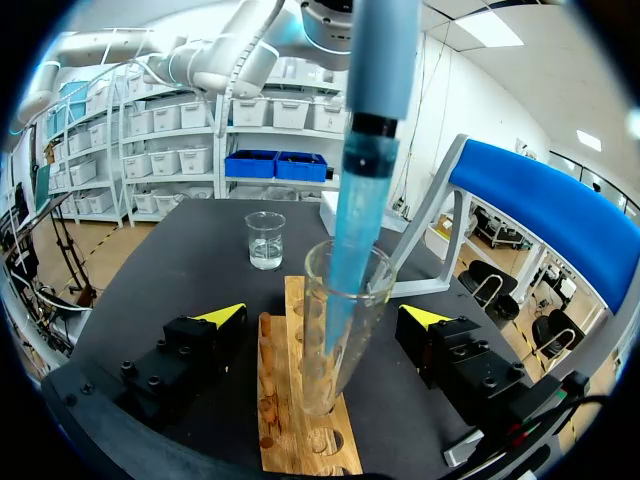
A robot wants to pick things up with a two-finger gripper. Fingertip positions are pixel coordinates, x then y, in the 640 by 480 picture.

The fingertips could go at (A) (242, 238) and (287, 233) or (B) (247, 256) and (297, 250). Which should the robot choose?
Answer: A

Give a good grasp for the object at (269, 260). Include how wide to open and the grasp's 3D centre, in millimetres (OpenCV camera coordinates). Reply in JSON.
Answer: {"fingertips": [[239, 235], [290, 235]], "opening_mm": 86, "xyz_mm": [-99, 3, 344]}

